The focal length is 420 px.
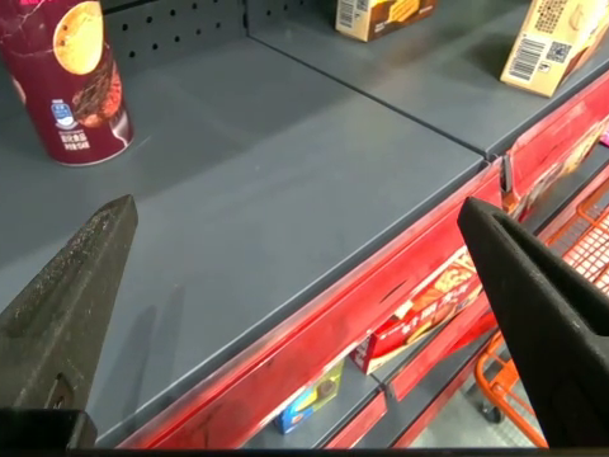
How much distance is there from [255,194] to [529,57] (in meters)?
0.293

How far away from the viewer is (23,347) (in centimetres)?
6.8

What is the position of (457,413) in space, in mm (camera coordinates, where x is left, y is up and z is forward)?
(-363, -442, 1018)

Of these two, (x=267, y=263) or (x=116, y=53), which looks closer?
(x=267, y=263)

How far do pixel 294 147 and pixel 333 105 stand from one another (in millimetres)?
70

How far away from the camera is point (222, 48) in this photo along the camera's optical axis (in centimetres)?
43.5

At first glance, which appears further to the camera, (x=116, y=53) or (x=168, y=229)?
(x=116, y=53)

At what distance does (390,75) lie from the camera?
0.415 m

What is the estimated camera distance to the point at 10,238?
0.831ft

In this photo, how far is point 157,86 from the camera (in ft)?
1.264

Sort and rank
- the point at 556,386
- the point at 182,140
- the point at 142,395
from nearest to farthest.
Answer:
the point at 556,386 < the point at 142,395 < the point at 182,140

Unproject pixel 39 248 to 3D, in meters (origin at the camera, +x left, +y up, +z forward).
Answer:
(0.170, -0.013, 0.250)

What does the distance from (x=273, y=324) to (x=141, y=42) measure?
1.023ft

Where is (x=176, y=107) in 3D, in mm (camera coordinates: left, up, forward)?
(115, 109, 364)

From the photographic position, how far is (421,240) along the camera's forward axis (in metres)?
0.289

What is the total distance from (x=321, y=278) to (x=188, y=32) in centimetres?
30.9

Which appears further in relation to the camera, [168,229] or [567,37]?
[567,37]

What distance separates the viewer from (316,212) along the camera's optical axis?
28.8 cm

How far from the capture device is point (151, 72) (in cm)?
39.0

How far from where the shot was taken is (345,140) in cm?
34.3

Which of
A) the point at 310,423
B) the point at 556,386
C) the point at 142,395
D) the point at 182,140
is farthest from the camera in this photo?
the point at 310,423

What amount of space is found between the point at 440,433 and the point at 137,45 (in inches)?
39.59

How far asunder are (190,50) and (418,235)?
0.305m
